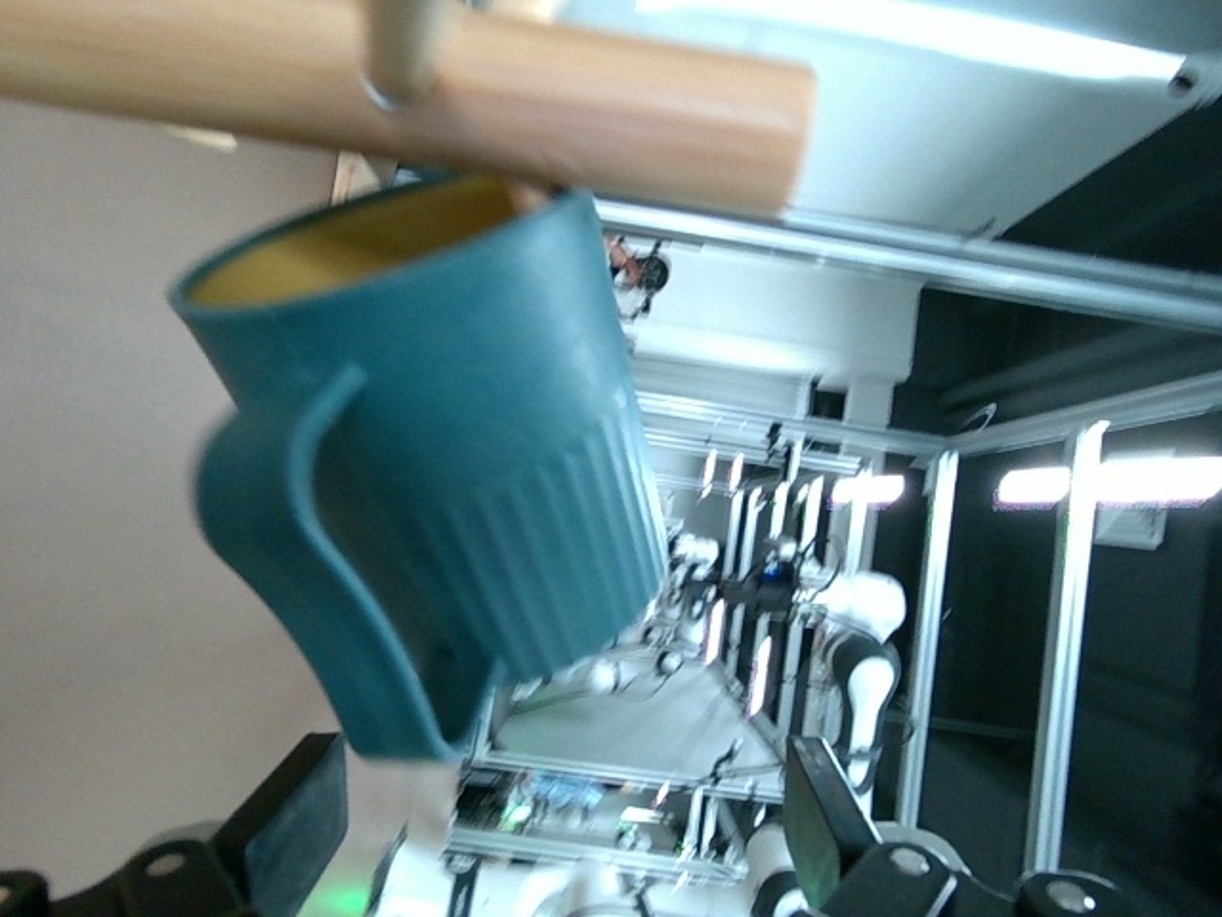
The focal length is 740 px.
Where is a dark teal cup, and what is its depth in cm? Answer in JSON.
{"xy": [426, 486], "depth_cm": 12.2}
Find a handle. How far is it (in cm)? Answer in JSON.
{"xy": [256, 507], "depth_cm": 10.7}
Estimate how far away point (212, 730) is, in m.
0.553
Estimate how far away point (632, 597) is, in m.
0.150
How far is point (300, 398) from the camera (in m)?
0.110
